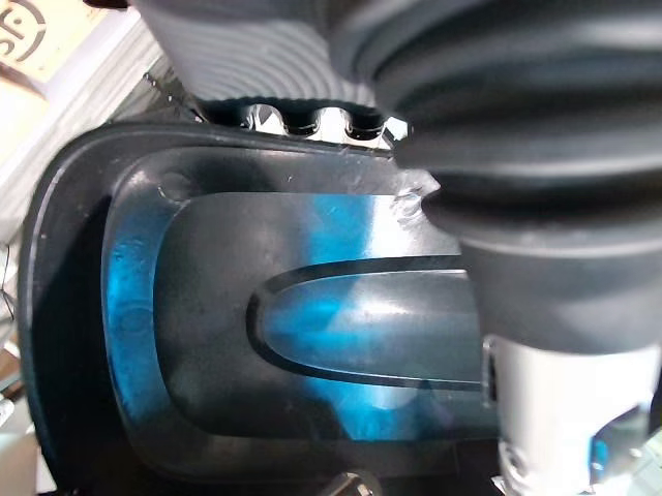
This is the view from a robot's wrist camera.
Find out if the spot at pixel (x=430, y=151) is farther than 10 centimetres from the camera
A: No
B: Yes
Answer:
A: No
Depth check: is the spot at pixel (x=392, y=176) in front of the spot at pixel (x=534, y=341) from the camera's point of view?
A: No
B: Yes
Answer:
A: No
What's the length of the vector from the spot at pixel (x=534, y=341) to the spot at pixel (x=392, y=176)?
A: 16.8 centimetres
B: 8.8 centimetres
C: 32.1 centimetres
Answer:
B: 8.8 centimetres
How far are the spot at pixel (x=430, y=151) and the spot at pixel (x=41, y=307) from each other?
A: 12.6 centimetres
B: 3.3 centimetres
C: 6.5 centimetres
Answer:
A: 12.6 centimetres
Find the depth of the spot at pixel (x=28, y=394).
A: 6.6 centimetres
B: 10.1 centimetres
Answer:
B: 10.1 centimetres
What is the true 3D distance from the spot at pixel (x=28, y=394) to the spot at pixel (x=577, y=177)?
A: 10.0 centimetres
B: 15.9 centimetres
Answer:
B: 15.9 centimetres
